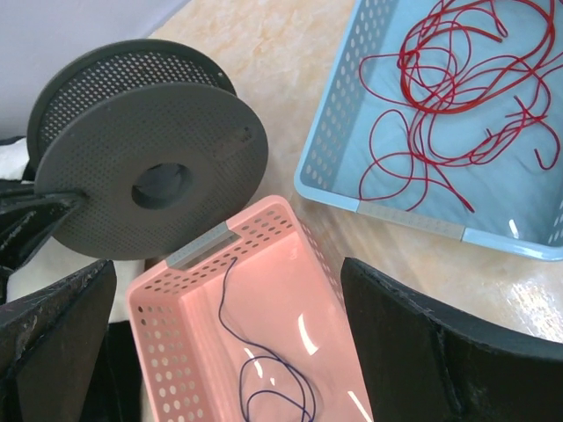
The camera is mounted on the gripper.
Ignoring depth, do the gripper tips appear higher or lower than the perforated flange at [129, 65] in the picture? In the picture, the gripper tips appear lower than the perforated flange at [129, 65].
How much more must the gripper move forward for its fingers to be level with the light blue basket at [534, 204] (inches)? 5.3 inches in the pointing direction.
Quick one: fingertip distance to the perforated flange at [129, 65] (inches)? Distance is 8.3 inches.
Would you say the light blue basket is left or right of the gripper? I'd say right.
